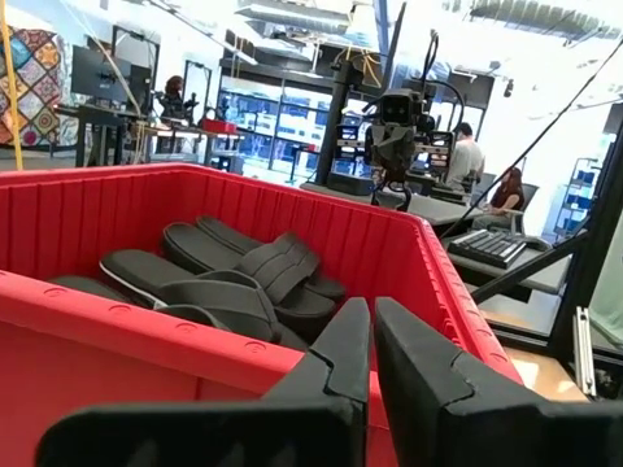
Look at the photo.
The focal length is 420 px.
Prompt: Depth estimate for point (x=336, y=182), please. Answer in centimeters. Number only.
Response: 133.2

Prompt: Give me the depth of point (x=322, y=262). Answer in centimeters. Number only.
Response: 69.8

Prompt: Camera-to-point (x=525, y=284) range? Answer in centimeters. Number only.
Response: 97.9

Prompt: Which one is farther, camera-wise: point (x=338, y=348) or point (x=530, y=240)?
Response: point (x=530, y=240)

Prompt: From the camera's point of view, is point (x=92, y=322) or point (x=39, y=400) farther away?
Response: point (x=39, y=400)

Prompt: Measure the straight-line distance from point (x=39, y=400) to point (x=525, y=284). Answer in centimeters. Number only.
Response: 100.1

